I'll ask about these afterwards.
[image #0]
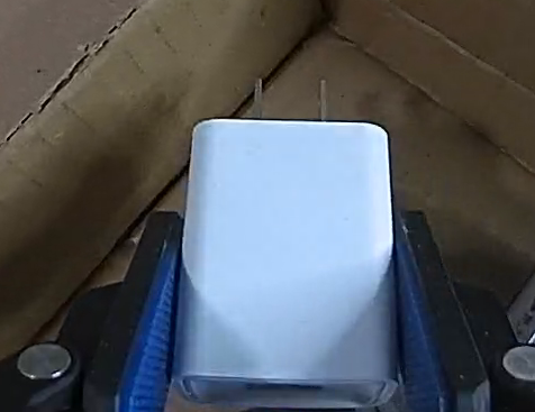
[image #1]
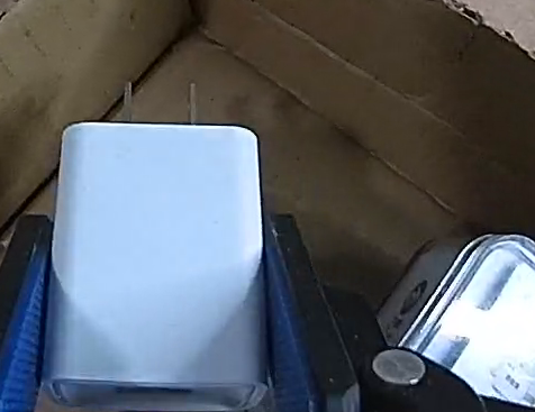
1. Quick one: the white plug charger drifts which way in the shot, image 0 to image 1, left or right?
Left
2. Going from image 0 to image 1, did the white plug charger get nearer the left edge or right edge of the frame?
Left edge
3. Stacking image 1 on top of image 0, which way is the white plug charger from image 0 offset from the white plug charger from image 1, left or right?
Right
